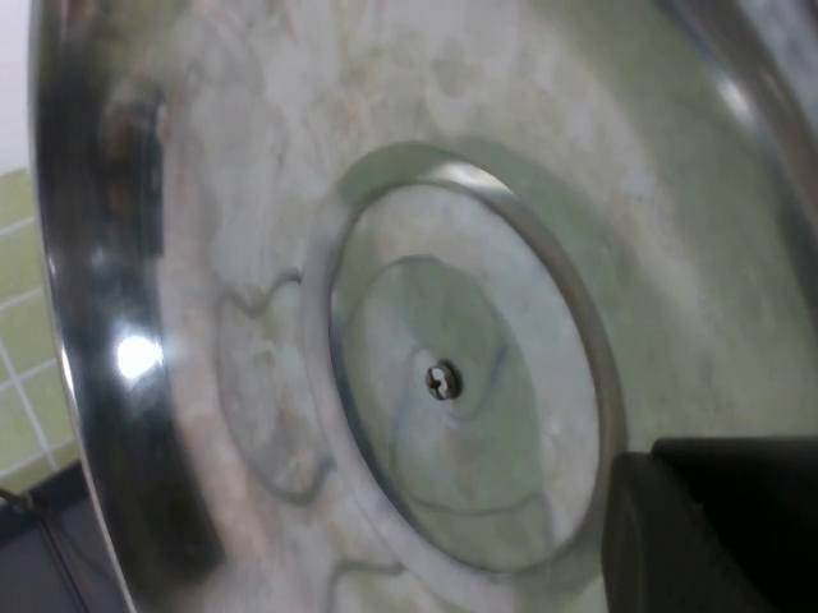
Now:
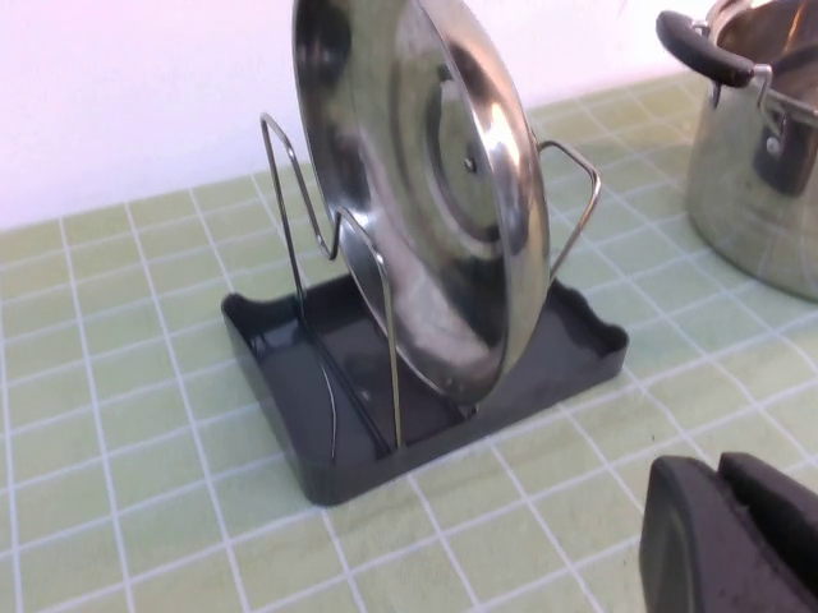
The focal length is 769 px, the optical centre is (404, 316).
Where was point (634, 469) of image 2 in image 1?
out of view
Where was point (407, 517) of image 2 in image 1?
out of view
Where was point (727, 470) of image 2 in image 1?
on the gripper
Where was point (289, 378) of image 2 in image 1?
out of view
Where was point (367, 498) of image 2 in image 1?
out of view
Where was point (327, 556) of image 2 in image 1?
out of view
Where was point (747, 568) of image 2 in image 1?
on the gripper
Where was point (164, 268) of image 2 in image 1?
out of view
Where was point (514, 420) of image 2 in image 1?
out of view
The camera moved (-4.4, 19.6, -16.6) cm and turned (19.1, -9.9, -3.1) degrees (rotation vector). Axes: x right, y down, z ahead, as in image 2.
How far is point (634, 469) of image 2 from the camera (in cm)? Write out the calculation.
Same point in image 1: out of view, so can't triangulate
Depth ≈ 39.7 cm
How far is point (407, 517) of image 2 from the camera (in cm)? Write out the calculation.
Same point in image 1: out of view, so can't triangulate
Depth ≈ 37.8 cm
